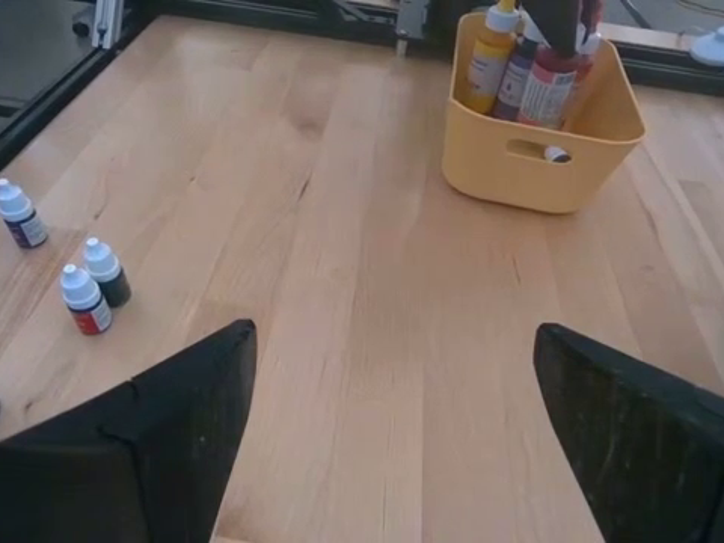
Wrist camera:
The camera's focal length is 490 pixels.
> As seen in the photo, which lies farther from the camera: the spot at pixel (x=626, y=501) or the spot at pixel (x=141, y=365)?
spot at pixel (x=141, y=365)
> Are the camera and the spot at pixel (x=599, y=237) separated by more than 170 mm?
Yep.
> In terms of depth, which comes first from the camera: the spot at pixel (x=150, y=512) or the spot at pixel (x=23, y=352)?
spot at pixel (x=150, y=512)
